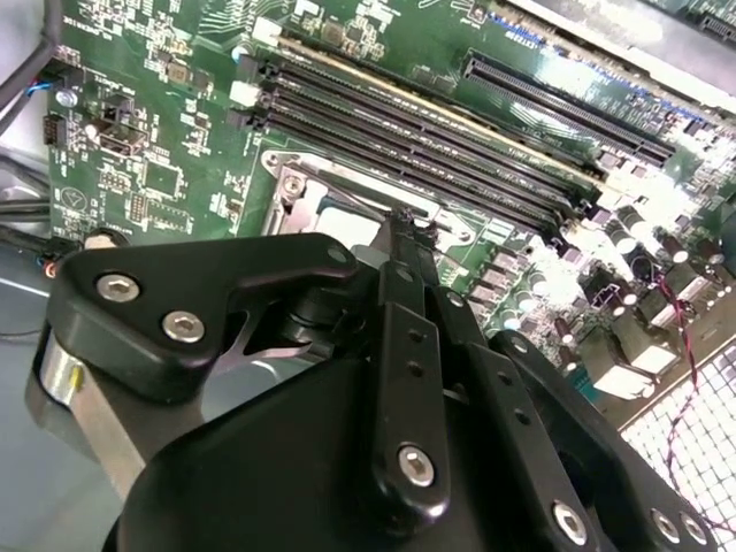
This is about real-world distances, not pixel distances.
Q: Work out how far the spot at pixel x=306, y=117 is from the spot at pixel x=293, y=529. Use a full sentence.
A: In the real scene, the spot at pixel x=306, y=117 and the spot at pixel x=293, y=529 are separated by 6.5 inches, point to point.
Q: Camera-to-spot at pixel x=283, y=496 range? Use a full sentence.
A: From where the picture was taken, the spot at pixel x=283, y=496 is about 2.3 inches away.
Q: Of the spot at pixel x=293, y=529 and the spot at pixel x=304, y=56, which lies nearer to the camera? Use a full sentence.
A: When the spot at pixel x=293, y=529 and the spot at pixel x=304, y=56 are compared by distance to the camera, the closer is the spot at pixel x=293, y=529.
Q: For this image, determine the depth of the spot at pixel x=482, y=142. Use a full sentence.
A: The camera depth at the spot at pixel x=482, y=142 is 7.4 inches.
